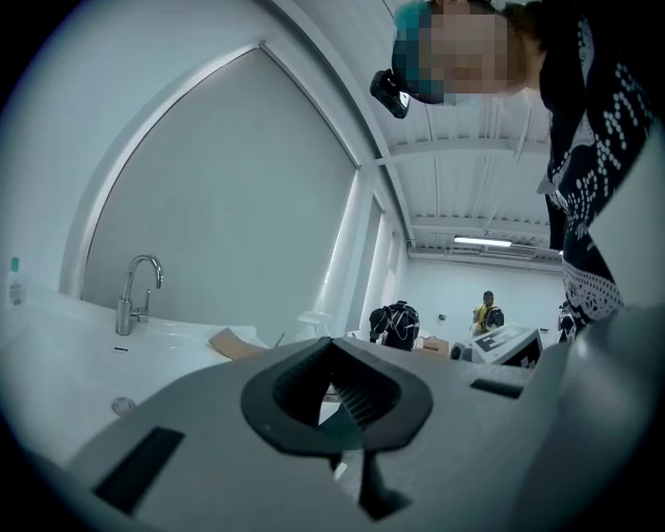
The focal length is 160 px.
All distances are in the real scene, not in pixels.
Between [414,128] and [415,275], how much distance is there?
3.402m

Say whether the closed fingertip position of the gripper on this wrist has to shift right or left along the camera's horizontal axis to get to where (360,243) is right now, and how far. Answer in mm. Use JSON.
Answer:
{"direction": "right", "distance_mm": 303}

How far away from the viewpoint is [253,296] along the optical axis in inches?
34.31

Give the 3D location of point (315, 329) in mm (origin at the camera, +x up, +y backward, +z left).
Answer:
(-170, -389, 39)

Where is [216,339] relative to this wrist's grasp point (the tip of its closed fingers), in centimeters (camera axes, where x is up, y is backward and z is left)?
(-21.7, -35.3, 41.9)

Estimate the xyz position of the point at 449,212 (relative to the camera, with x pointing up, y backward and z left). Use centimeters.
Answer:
(105.1, -263.2, -239.5)

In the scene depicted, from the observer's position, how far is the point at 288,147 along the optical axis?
0.929 meters

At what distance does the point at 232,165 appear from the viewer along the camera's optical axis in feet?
2.174

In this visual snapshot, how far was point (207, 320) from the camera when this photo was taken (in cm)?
65.1

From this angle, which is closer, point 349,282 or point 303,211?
point 303,211

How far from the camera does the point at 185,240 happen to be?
1.793 ft

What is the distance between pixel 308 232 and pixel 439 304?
3828 mm

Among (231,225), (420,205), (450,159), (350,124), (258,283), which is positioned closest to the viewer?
(231,225)

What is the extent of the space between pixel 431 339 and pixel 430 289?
5.452 ft

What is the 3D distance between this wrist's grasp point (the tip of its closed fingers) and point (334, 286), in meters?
1.369

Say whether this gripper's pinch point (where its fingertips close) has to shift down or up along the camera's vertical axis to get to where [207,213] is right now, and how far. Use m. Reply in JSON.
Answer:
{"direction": "up", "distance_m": 0.295}

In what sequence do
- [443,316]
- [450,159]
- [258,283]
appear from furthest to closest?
1. [443,316]
2. [450,159]
3. [258,283]

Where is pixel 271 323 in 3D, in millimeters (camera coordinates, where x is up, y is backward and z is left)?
(-407, -1003, 402)

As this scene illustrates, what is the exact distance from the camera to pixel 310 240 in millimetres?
1243

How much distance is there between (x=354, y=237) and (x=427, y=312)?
3.272 metres

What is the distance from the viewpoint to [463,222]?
257.6 cm

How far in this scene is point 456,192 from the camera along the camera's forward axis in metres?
2.070

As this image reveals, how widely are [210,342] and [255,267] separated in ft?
1.647

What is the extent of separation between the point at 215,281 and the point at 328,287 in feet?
3.240

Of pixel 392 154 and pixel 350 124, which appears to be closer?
pixel 350 124

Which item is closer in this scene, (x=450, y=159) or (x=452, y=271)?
(x=450, y=159)

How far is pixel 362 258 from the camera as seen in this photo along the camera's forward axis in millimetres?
2125
